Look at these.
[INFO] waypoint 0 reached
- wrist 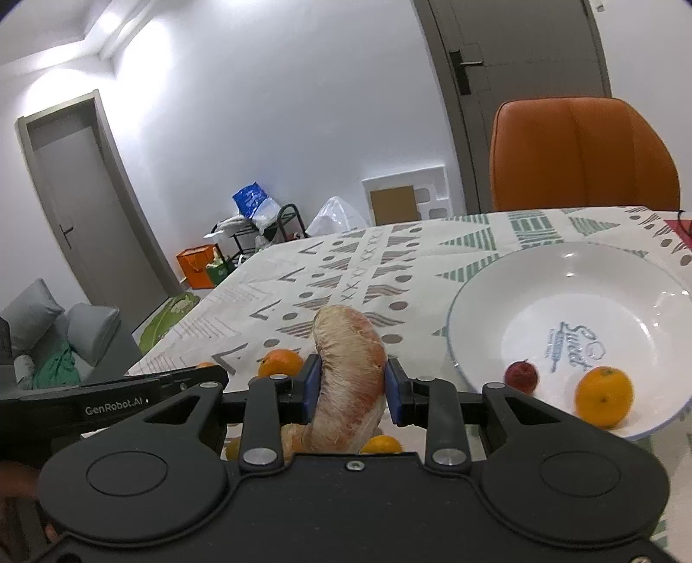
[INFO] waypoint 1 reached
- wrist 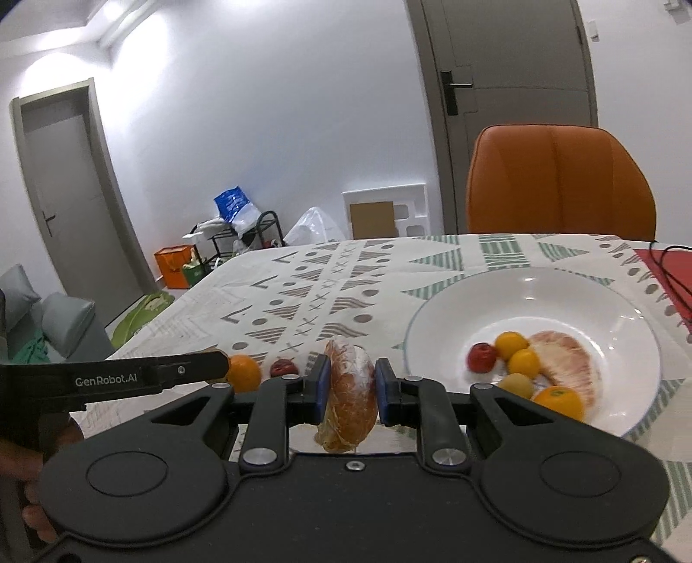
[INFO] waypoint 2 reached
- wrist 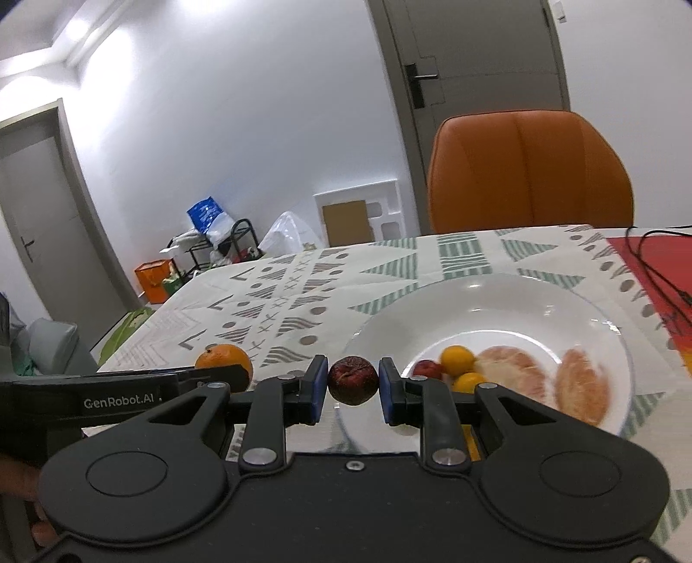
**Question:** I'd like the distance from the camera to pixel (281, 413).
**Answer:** 7 centimeters from the camera.

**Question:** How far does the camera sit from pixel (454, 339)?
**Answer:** Close to 26 centimeters.

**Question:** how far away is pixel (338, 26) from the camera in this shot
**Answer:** It's roughly 121 centimeters from the lens.

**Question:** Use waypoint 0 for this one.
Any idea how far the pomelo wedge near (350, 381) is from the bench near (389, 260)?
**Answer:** Just about 31 centimeters.

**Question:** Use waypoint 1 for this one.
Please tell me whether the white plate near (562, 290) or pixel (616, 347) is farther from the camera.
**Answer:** My answer is the white plate near (562, 290).

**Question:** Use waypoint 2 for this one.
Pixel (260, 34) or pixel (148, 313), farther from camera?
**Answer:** That would be pixel (148, 313).

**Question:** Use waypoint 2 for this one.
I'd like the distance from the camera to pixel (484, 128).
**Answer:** Somewhere near 59 centimeters.

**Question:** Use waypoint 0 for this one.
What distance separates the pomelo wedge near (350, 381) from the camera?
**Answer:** Its depth is about 12 centimeters.

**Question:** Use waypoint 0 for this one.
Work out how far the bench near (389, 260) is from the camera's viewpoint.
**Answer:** That's 42 centimeters.

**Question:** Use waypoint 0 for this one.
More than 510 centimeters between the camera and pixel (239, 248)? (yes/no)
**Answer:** no

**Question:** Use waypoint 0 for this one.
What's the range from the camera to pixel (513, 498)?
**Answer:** 4 centimeters or so.

